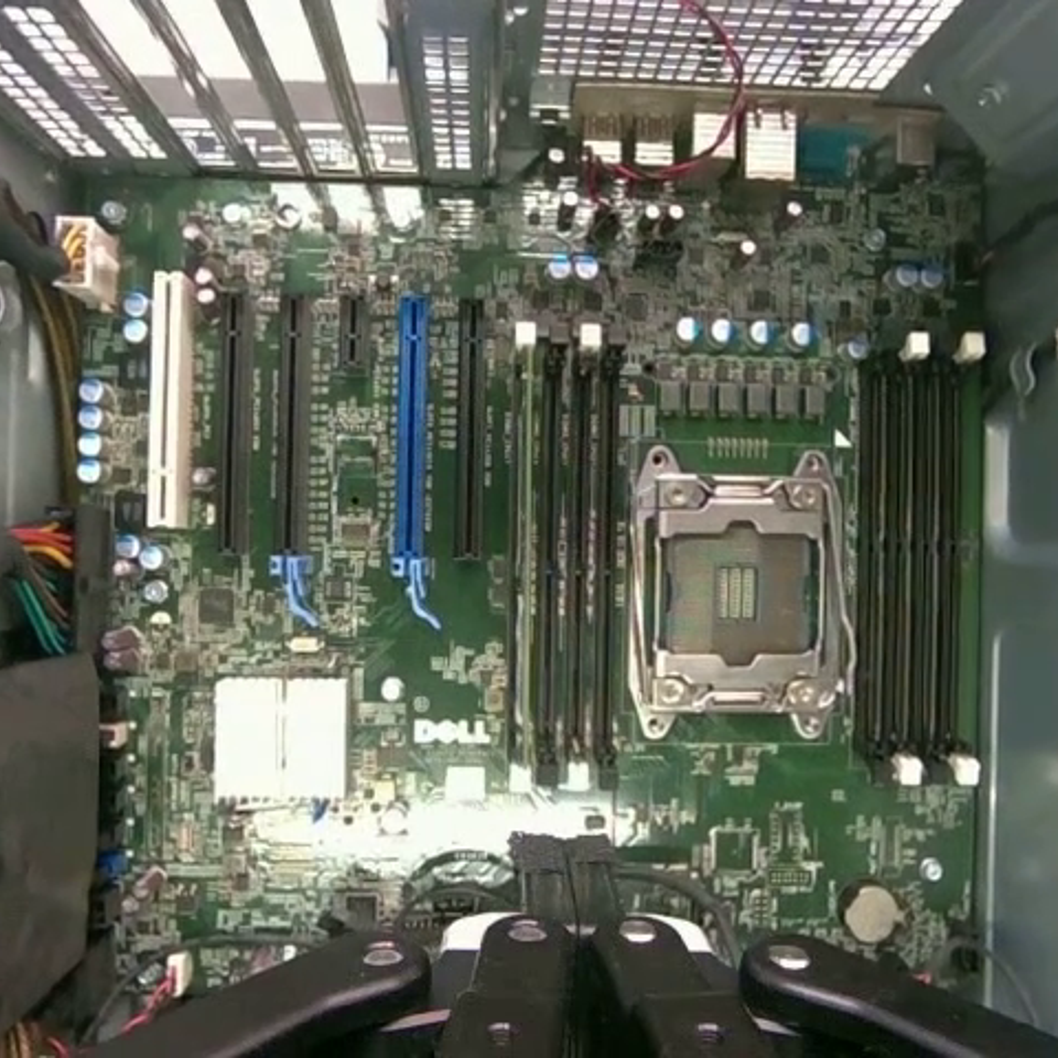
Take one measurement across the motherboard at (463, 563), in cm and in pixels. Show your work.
Actual size: about 30.6 cm
Opposite edges: (117, 563), (977, 563)
Apparent size = 977 - 117 = 860 px
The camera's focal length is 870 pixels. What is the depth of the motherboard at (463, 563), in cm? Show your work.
Distance = focal length * actual size / apparent size = 870 * 30.6 / 860 = 31.0 cm
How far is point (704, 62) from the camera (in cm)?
26.5
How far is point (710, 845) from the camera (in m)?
0.312
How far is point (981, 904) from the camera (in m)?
0.313
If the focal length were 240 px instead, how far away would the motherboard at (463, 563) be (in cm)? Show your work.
Distance = focal length * actual size / apparent size = 240 * 30.6 / 860 = 8.5 cm
